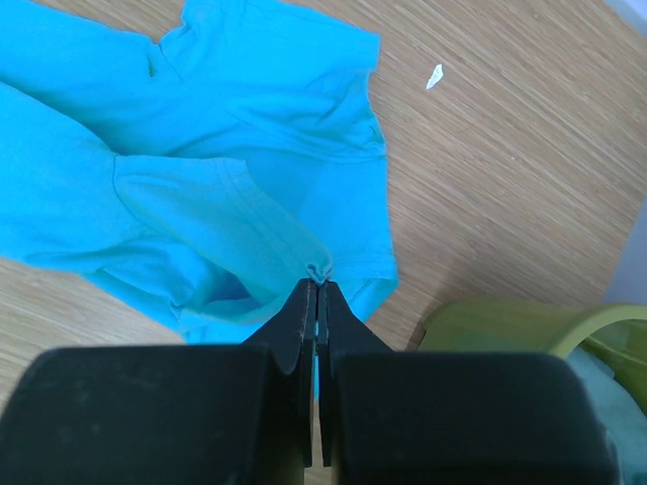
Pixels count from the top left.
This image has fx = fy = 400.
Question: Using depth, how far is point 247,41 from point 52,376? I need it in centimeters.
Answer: 34.4 cm

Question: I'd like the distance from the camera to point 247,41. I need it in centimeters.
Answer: 32.5 cm

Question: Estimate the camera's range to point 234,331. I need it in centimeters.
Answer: 29.5 cm

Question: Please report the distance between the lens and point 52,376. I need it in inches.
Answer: 1.3 in

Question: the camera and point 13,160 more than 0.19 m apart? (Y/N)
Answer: Y

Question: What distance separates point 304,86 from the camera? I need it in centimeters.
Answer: 34.0 cm

